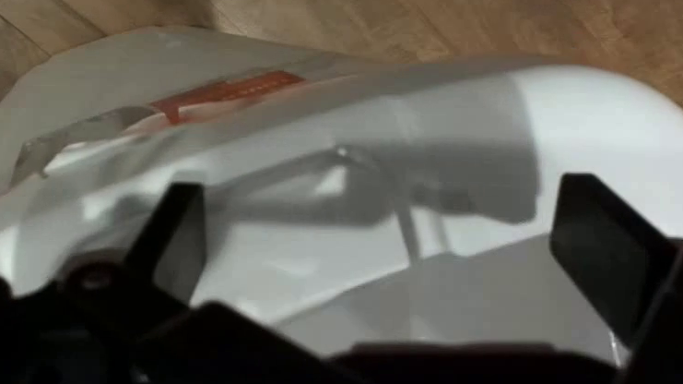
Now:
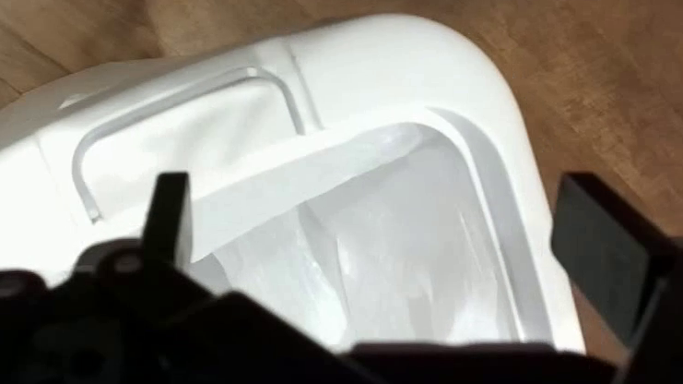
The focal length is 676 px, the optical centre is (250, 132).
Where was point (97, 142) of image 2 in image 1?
hidden
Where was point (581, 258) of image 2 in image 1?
on the gripper
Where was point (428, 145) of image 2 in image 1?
hidden
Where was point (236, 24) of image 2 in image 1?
out of view
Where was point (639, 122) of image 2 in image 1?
out of view
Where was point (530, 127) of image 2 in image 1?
hidden
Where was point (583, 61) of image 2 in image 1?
out of view
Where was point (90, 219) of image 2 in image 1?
out of view
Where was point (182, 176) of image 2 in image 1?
on the gripper
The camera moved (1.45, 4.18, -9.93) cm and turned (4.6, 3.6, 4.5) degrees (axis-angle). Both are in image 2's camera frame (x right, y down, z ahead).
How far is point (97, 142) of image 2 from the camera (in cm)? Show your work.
Same point in image 1: hidden, so can't triangulate
Estimated depth ≈ 24.2 cm
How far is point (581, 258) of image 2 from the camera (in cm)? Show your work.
Same point in image 1: it moves with the camera, so can't triangulate
Estimated depth ≈ 14.9 cm
